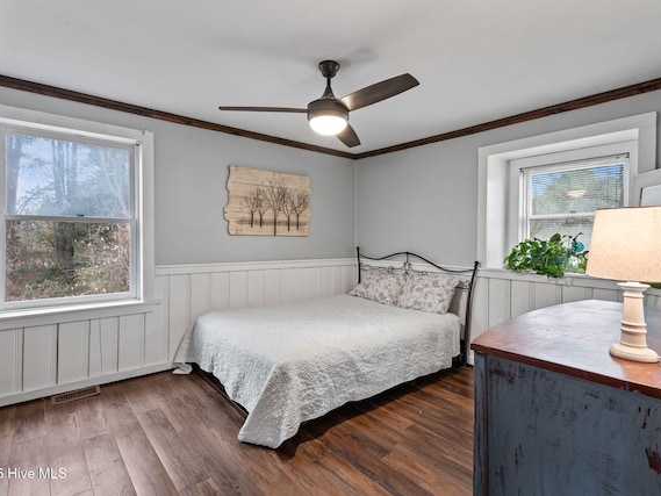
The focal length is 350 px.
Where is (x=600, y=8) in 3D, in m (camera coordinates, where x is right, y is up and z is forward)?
(1.28, 1.14, 1.64)

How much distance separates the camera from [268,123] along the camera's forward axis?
3312 millimetres

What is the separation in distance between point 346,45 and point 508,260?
228 cm

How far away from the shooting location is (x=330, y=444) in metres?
2.08

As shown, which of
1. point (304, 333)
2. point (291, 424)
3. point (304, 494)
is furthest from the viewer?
point (304, 333)

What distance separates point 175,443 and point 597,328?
7.55 feet

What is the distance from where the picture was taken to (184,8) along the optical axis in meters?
1.67

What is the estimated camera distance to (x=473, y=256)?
11.1ft

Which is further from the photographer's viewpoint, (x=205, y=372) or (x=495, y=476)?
(x=205, y=372)

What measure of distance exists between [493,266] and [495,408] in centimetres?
234

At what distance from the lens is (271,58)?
212cm

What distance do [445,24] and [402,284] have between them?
246cm

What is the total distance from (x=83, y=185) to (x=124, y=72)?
1047 millimetres

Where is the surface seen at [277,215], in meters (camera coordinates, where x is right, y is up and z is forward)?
(-0.59, 0.36, 3.83)

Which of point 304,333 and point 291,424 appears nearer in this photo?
point 291,424

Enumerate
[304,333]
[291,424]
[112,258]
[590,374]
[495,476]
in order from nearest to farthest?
[590,374]
[495,476]
[291,424]
[304,333]
[112,258]

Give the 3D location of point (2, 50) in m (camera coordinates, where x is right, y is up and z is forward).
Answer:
(-1.94, 1.17, 2.06)

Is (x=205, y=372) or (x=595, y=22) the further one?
(x=205, y=372)

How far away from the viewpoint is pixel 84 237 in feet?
9.31

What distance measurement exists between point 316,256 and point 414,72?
7.96ft

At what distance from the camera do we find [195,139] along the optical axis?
10.7ft

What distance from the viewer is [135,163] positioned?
303cm

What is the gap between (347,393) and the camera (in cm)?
231
